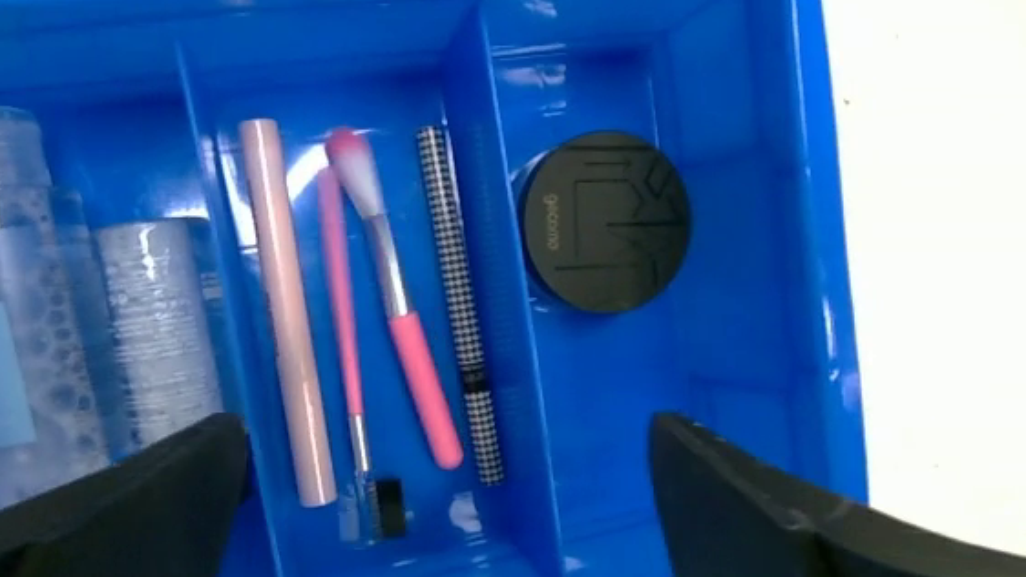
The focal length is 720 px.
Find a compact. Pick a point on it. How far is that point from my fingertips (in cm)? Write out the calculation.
Where the fingertips would meet: at (440, 427), depth ≈ 14.9 cm
Compact: at (603, 203), depth ≈ 24.1 cm
Forward = object depth − fingertip depth = 24.1 − 14.9 = 9.2 cm
Right of the fingertips ≈ 5.1 cm
Down from the fingertips ≈ -6.5 cm
Distance = √(forward² + right² + down²) = √(9.2² + 5.1² + (-6.5)²) = 12.4 cm
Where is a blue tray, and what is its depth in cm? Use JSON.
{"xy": [665, 30], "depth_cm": 24.7}
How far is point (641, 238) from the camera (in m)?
0.24
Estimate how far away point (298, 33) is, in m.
0.20
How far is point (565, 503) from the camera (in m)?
0.28
